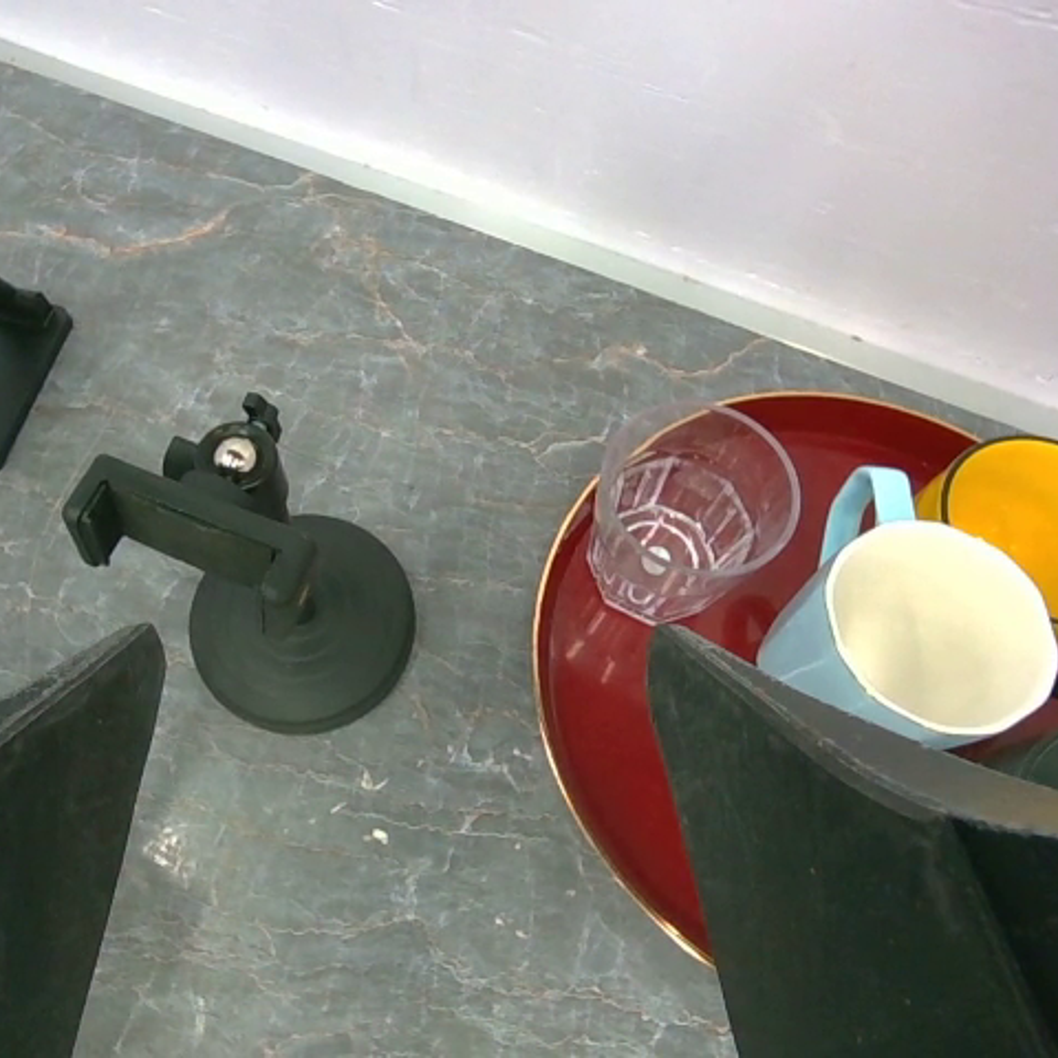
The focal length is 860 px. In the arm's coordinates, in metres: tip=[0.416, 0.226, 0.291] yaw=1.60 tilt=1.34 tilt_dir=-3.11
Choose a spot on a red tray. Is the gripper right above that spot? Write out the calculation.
Red tray: pixel (594, 664)
Spot straight below the gripper: (414, 849)
Error right in the picture ≈ 0.089 m
Error up in the picture ≈ 0.083 m
Picture right, in the arm's axes = (cos(yaw), sin(yaw)) = (cos(1.60), sin(1.60)) = (-0.029, 1.000)
Picture up, in the arm's axes = (-sin(yaw), cos(yaw)) = (-1.000, -0.029)
Move = error right × picture right + error up × picture up = 0.089 × (-0.029, 1.000) + 0.083 × (-1.000, -0.029) = (-0.086, 0.087) m
Target = tip + move = (0.416, 0.226) + (-0.086, 0.087) = (0.330, 0.313) m
Length of the move = √((-0.086)² + 0.087²) = 0.122 m
Lined up (within 0.02 m)? 0.122 ≥ 0.02, so no
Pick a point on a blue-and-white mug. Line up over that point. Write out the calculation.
Blue-and-white mug: pixel (915, 631)
Spot straight below the gripper: (414, 849)
Error right in the picture ≈ 0.188 m
Error up in the picture ≈ 0.060 m
Picture right, in the arm's axes = (cos(yaw), sin(yaw)) = (cos(1.60), sin(1.60)) = (-0.029, 1.000)
Picture up, in the arm's axes = (-sin(yaw), cos(yaw)) = (-1.000, -0.029)
Move = error right × picture right + error up × picture up = 0.188 × (-0.029, 1.000) + 0.060 × (-1.000, -0.029) = (-0.065, 0.186) m
Target = tip + move = (0.416, 0.226) + (-0.065, 0.186) = (0.351, 0.412) m
Length of the move = √((-0.065)² + 0.186²) = 0.197 m
Lined up before moving (within 0.02 m)? 0.197 ≥ 0.02, so no
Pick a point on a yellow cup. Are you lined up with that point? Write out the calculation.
Yellow cup: pixel (1045, 519)
Spot straight below the gripper: (414, 849)
Error right in the picture ≈ 0.285 m
Error up in the picture ≈ 0.126 m
Picture right, in the arm's axes = (cos(yaw), sin(yaw)) = (cos(1.60), sin(1.60)) = (-0.029, 1.000)
Picture up, in the arm's axes = (-sin(yaw), cos(yaw)) = (-1.000, -0.029)
Move = error right × picture right + error up × picture up = 0.285 × (-0.029, 1.000) + 0.126 × (-1.000, -0.029) = (-0.134, 0.281) m
Target = tip + move = (0.416, 0.226) + (-0.134, 0.281) = (0.282, 0.507) m
Length of the move = √((-0.134)² + 0.281²) = 0.311 m
Lined up (within 0.02 m)? 0.311 ≥ 0.02, so no
